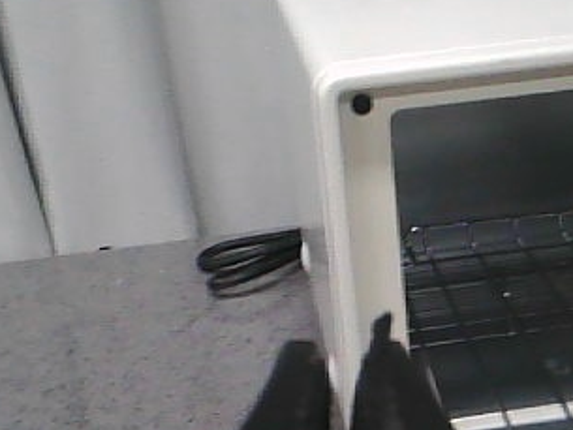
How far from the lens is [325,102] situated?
1.037 ft

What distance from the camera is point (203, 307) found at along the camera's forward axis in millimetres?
596

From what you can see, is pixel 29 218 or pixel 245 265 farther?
pixel 29 218

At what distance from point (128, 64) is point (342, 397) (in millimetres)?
565

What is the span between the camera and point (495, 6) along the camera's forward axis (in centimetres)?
38.6

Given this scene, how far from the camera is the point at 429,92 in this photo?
0.319 m

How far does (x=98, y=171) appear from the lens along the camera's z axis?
0.672m

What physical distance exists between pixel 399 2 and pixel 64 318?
312mm

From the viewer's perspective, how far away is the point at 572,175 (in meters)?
0.511

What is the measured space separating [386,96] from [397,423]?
0.236 metres

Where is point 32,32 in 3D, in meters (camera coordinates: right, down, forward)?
(-0.170, -0.123, 0.627)

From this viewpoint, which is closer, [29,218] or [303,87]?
[303,87]

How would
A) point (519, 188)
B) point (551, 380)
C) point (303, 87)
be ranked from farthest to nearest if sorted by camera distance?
point (519, 188), point (551, 380), point (303, 87)

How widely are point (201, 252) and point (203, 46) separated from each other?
0.491 ft

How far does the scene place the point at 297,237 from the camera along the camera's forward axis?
64.0 cm

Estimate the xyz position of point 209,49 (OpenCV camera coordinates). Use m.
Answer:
(-0.056, -0.120, 0.670)

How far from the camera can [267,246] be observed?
63.6cm
